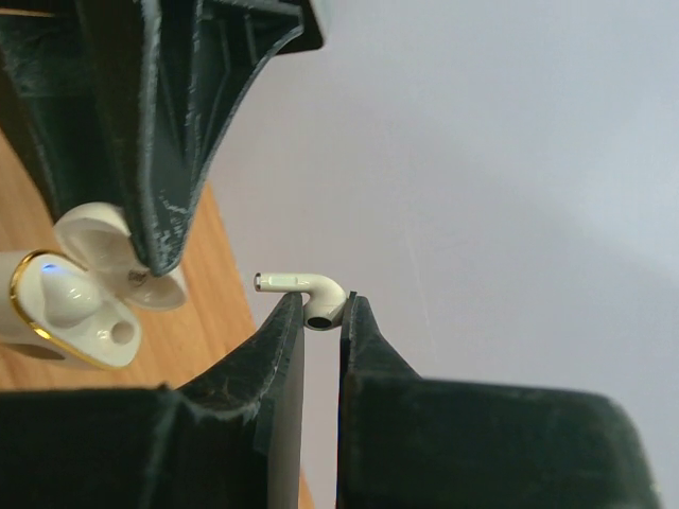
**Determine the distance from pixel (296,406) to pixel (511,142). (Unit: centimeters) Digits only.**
48.0

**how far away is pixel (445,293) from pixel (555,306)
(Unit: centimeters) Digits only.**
13.2

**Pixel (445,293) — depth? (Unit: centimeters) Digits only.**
57.4

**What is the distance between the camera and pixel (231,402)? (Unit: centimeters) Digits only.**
6.7

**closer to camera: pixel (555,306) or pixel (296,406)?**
pixel (296,406)

